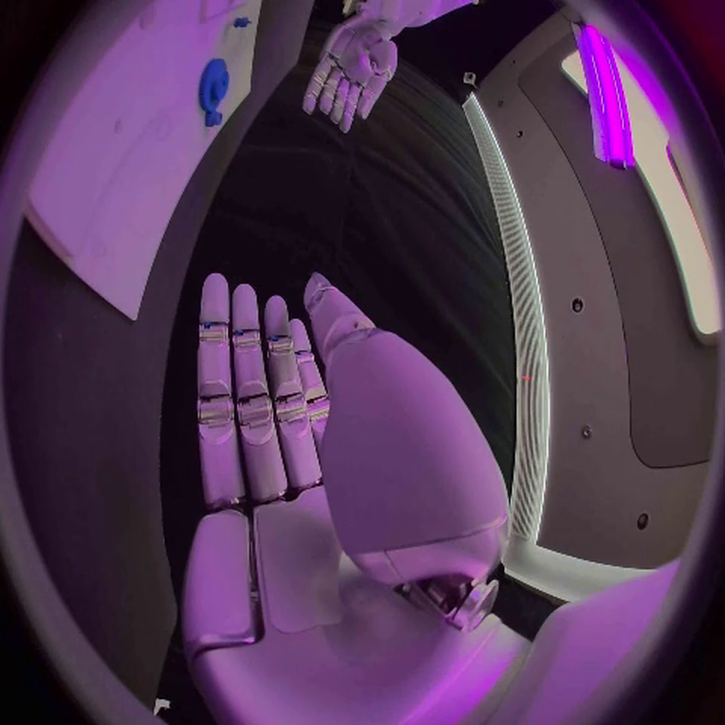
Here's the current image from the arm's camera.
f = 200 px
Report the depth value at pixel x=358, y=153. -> Approx. 78 cm
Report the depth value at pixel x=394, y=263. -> Approx. 77 cm
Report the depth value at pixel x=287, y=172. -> Approx. 61 cm
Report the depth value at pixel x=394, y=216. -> Approx. 81 cm
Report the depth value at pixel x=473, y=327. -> Approx. 94 cm
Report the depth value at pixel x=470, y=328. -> Approx. 93 cm
